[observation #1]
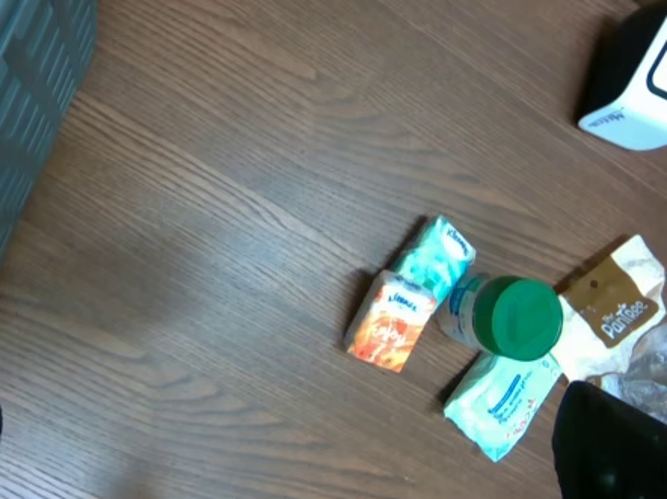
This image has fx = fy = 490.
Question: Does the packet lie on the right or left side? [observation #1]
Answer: Right.

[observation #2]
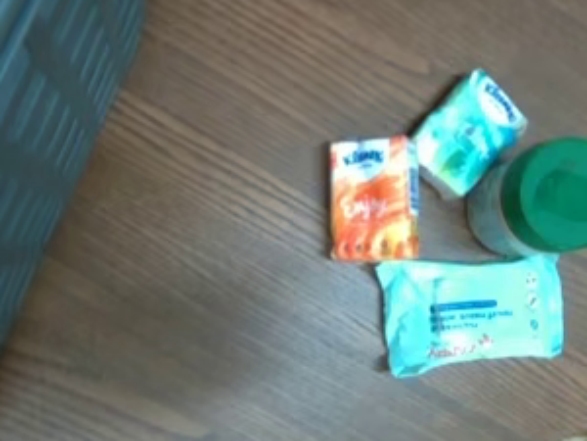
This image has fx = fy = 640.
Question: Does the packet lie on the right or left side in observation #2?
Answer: Right.

